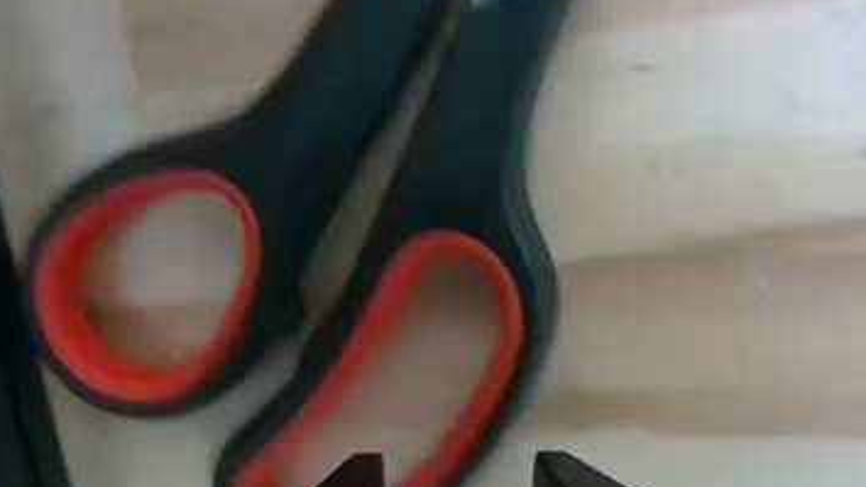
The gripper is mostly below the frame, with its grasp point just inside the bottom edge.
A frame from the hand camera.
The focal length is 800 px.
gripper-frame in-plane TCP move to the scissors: 3 centimetres to the left, 4 centimetres up.
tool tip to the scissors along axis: 2 centimetres.
